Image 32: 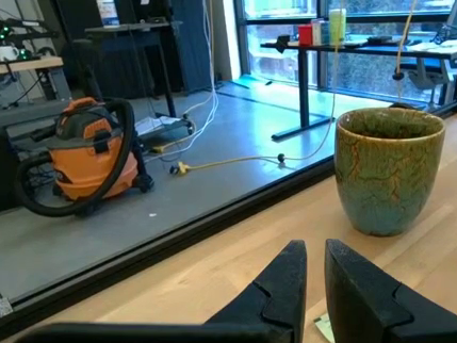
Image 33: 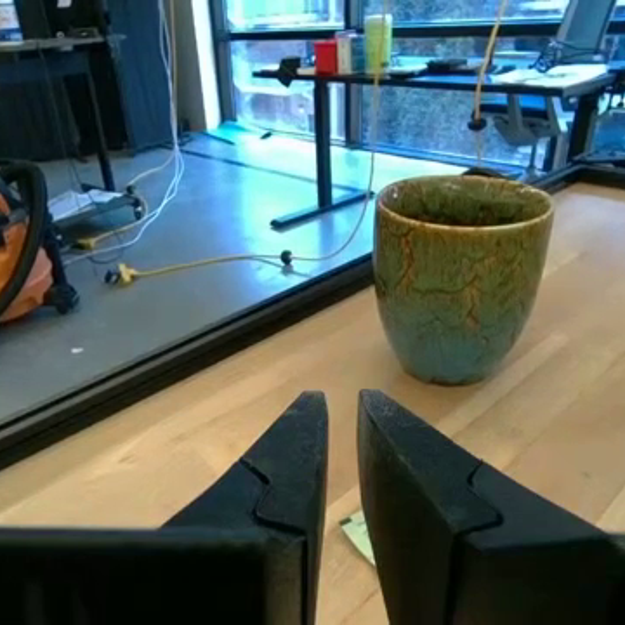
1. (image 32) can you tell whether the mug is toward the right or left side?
right
